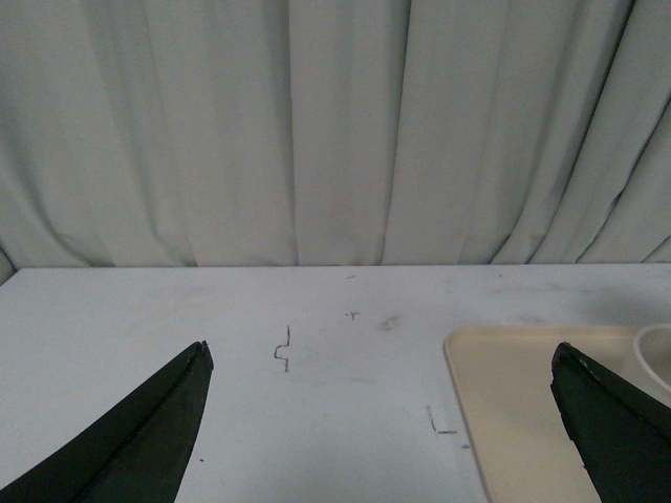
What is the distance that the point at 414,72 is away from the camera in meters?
0.427

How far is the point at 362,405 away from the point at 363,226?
239 mm

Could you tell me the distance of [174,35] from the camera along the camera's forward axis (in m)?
0.406

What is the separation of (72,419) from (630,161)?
2.153 feet

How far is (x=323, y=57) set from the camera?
16.48 inches

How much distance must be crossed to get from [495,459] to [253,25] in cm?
45.2

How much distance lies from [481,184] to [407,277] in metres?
0.157

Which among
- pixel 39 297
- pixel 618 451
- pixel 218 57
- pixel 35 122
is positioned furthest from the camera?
pixel 39 297

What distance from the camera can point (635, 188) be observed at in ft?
1.683

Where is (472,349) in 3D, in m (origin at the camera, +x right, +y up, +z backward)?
(0.150, -0.101, -0.457)

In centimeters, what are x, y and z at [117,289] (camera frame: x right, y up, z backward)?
(-29.2, -4.3, -55.9)

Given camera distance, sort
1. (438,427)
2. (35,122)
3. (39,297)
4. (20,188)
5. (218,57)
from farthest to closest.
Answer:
(39,297)
(20,188)
(35,122)
(218,57)
(438,427)

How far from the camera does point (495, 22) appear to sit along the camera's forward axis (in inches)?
15.97

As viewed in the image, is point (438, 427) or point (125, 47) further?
point (125, 47)

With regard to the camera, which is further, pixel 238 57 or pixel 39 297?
pixel 39 297

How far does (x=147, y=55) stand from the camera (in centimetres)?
42.7

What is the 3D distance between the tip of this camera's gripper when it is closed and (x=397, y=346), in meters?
0.374

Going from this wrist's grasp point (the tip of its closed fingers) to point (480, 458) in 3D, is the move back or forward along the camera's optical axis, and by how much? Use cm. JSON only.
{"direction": "forward", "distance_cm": 23.5}

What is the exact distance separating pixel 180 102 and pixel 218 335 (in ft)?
0.850

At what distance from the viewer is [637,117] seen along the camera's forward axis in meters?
0.457

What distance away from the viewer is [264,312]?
1.687 feet

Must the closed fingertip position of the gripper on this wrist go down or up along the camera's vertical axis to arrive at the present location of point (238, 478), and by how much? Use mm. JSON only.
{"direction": "down", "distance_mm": 155}

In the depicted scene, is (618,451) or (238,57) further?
(238,57)

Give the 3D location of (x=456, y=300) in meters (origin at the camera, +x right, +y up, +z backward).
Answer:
(0.156, -0.055, -0.536)

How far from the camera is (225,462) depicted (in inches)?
13.49

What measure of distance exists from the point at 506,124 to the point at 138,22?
1.324 ft

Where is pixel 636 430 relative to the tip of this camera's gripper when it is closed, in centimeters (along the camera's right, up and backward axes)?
(4.6, -1.0, 2.7)
